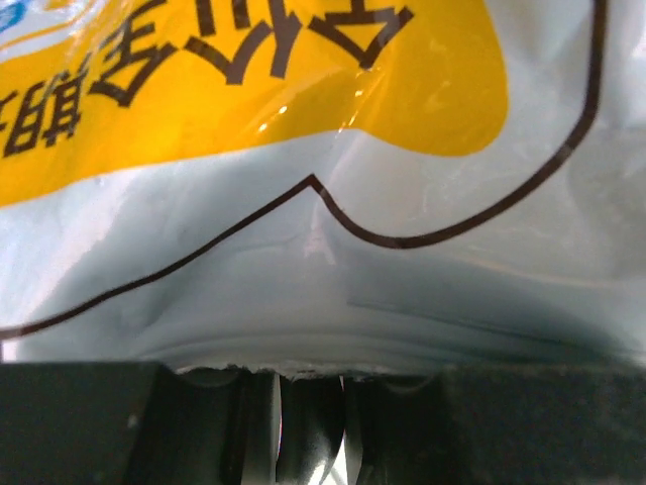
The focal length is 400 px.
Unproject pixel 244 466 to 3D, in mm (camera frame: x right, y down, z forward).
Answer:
(-11, 34, 61)

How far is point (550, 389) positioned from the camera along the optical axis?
0.108 feet

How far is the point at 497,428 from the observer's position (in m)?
0.031

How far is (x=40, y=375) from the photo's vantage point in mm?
33

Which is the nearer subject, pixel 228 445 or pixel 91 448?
pixel 91 448

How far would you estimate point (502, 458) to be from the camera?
0.097 ft

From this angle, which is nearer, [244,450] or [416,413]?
[416,413]

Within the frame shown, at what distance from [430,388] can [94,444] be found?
0.028m

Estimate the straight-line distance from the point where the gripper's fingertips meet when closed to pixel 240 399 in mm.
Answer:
105

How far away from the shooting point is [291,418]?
0.284ft

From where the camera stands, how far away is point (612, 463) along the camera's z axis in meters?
0.029

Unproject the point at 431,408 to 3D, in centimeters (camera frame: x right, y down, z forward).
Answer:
(1.0, 1.4, 3.4)

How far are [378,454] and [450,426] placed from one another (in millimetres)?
31

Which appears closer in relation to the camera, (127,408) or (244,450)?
(127,408)

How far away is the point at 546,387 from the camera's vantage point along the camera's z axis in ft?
0.108

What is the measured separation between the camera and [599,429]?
3.1cm

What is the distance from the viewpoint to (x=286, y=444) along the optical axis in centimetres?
8.7

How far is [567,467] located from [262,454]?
49 mm

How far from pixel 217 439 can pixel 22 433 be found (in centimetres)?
2.0

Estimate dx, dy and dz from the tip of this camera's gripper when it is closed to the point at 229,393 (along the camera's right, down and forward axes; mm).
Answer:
(-7, -2, -107)

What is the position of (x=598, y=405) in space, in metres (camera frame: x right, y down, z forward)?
(0.023, 0.013, 0.032)

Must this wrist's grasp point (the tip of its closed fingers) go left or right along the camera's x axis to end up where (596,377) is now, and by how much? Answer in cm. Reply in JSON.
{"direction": "right", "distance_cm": 2.6}

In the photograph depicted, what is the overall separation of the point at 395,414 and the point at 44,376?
0.036 meters

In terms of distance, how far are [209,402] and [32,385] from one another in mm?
16
